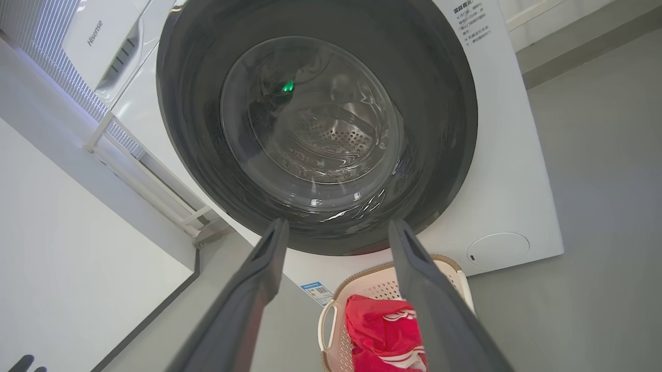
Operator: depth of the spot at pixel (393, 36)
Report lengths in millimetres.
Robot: About 265 millimetres.
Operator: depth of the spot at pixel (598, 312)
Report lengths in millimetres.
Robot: About 376 millimetres.
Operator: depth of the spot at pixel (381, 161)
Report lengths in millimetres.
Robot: About 402 millimetres.
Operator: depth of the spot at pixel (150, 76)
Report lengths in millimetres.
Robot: About 388 millimetres.
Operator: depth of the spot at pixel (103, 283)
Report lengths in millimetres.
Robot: About 1263 millimetres.
